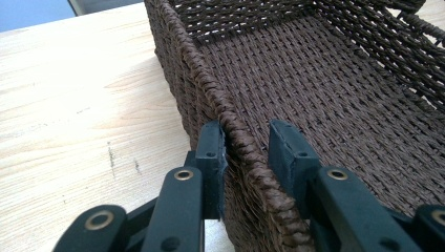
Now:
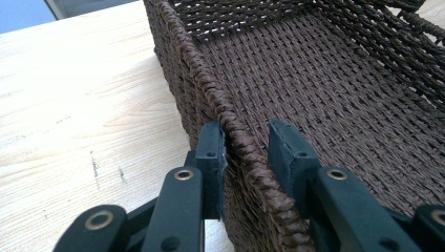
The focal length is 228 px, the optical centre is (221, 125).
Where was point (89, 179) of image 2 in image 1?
[106, 168]
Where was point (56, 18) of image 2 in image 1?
[75, 14]
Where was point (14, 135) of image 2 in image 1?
[37, 123]
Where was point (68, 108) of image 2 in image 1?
[88, 100]
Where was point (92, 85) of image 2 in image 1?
[111, 79]
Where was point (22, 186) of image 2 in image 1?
[43, 171]
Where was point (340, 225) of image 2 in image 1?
on the gripper
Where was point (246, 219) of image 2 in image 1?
on the gripper
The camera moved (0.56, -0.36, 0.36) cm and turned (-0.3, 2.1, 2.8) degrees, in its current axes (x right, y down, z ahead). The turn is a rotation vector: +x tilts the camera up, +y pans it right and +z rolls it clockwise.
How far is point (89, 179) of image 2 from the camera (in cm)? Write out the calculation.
Same point in image 1: (106, 168)
Lens distortion: small
With the camera's turn undone = (106, 168) rotated by (0.3, -2.1, -2.8) degrees = (98, 173)
Disparity in x = 98 − 89 = 9 px, too small to triangulate
Depth by eye ≈ 19.7 cm
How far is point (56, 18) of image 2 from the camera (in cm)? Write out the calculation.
Same point in image 1: (75, 14)
Lens distortion: small
With the camera's turn undone = (75, 14) rotated by (0.3, -2.1, -2.8) degrees = (57, 17)
Disparity in x = 57 − 56 = 1 px, too small to triangulate
Depth by eye ≈ 112.4 cm
